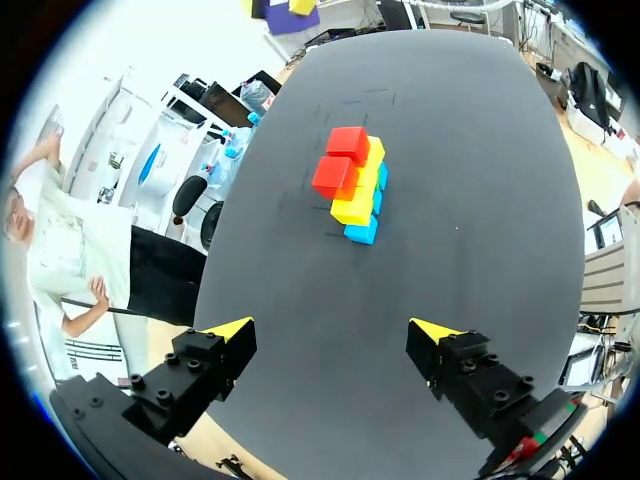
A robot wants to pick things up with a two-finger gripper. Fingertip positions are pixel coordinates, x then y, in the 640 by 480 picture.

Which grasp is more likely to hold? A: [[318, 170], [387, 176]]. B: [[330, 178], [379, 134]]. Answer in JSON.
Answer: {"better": "A", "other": "finger_hits_object"}

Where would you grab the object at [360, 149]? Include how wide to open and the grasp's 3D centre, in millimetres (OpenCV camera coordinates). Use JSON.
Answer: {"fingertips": [[309, 194], [387, 166]], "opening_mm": 85, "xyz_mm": [17, -63, 200]}

